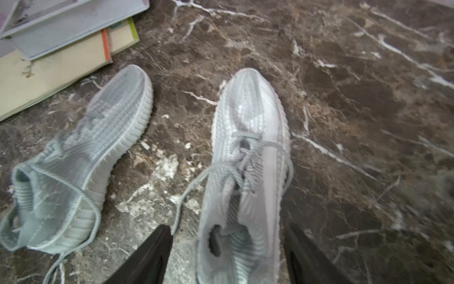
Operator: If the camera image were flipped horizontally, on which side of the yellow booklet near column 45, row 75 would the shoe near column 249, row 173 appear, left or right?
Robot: left
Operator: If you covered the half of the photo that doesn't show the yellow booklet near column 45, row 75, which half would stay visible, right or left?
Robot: left
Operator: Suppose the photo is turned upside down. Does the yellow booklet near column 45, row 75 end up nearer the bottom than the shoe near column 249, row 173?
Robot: yes
